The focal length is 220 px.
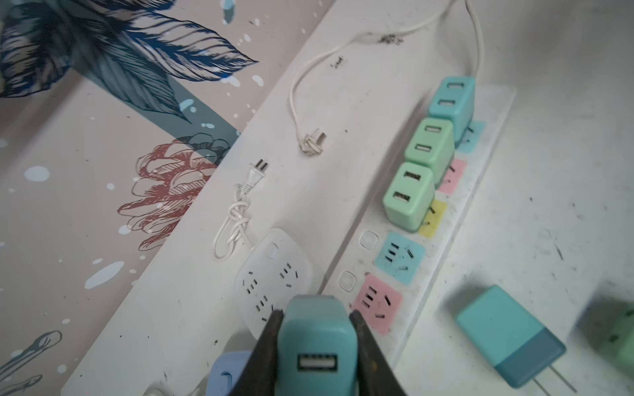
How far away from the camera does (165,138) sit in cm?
42.4

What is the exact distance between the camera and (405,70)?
1.069ft

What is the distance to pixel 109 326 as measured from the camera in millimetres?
429

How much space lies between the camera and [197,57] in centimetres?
41.7

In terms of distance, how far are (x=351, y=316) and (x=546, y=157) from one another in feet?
0.770

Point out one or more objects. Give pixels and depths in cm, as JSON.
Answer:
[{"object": "blue socket", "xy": [400, 256], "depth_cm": 19.6}, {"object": "white square strip", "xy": [274, 271], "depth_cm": 25.7}, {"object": "teal plug", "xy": [315, 342], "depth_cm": 7.0}, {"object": "pink socket", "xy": [377, 304], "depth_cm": 19.0}, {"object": "white power strip", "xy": [444, 218], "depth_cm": 19.2}]

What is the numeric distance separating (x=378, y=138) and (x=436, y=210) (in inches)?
5.25

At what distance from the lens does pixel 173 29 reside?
382 mm

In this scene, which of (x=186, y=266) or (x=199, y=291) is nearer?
(x=199, y=291)

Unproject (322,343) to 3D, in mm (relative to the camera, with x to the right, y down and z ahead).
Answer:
(2, 44, 70)

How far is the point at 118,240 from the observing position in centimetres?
42.6

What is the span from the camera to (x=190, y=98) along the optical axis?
0.430 metres

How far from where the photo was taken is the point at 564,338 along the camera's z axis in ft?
0.501

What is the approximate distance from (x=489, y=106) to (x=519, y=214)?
98 millimetres

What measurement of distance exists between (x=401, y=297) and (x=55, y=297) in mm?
574

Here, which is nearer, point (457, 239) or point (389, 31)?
point (457, 239)

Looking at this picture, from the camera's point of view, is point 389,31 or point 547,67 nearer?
point 547,67

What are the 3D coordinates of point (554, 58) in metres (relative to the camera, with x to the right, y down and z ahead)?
(0.248, -0.130, 0.230)
